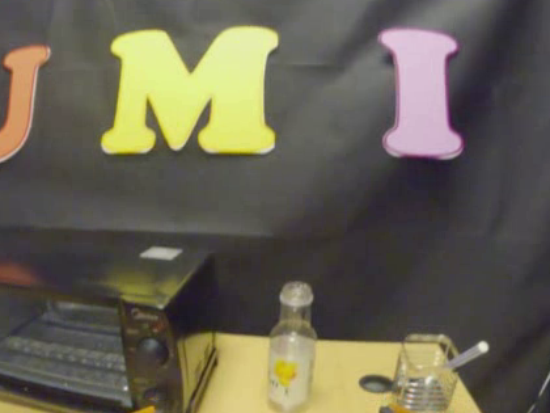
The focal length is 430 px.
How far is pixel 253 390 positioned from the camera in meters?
0.560

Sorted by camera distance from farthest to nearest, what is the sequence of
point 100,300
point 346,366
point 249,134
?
point 249,134, point 346,366, point 100,300

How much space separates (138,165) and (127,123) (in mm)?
99

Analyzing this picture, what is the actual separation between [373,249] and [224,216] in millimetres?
304

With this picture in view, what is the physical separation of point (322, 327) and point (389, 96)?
54.7 centimetres

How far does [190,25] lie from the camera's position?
2.495ft

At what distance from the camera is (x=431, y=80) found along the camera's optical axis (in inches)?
29.85

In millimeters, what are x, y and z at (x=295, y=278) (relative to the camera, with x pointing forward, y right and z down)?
(828, 41, 163)

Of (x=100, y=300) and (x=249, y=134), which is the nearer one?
(x=100, y=300)

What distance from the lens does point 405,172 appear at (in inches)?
31.15

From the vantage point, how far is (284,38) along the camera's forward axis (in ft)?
2.519

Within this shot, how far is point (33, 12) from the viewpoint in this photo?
72.0 cm

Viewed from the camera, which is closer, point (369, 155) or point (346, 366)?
point (346, 366)

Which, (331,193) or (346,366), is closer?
(346,366)

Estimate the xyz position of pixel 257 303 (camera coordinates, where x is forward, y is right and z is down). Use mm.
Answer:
(836, -36, 224)

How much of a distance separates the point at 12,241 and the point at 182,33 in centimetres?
62.4

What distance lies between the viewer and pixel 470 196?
78.0 cm

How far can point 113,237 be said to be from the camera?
0.814m

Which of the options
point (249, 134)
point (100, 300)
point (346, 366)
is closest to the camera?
point (100, 300)

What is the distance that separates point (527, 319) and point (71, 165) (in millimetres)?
1035

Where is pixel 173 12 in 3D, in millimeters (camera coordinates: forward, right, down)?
(755, -200, -454)

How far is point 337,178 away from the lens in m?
0.802

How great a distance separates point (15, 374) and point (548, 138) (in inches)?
42.28
